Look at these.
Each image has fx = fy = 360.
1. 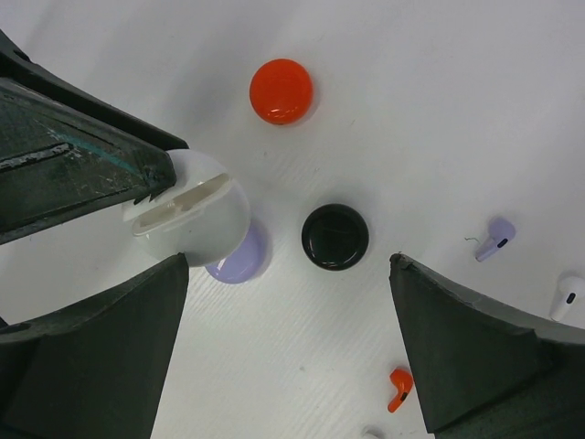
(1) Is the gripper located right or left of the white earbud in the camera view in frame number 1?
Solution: left
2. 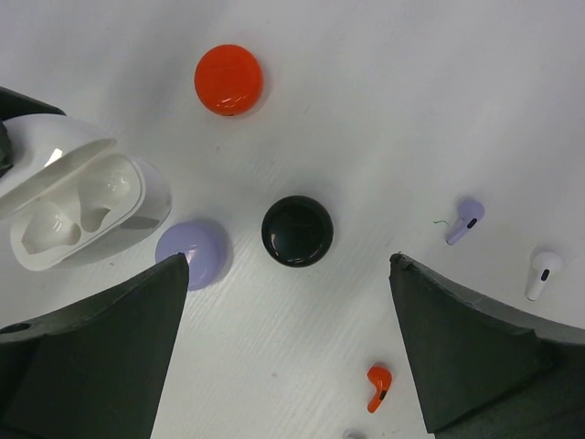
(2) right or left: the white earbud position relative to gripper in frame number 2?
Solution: right
